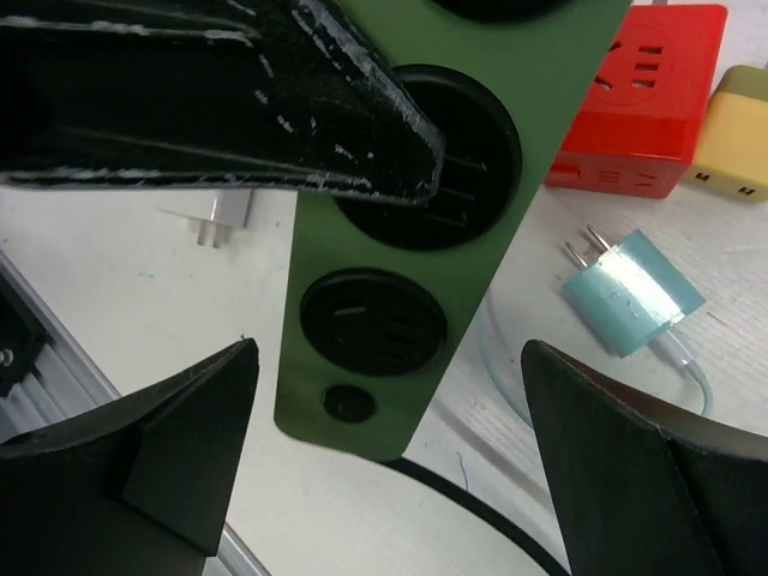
If I poke the yellow plug on its right side, will it slide toward the centre of the photo?
(a) no
(b) yes
Answer: b
If I poke the red cube adapter on its left side, will it slide toward the centre of the photo?
(a) no
(b) yes
Answer: a
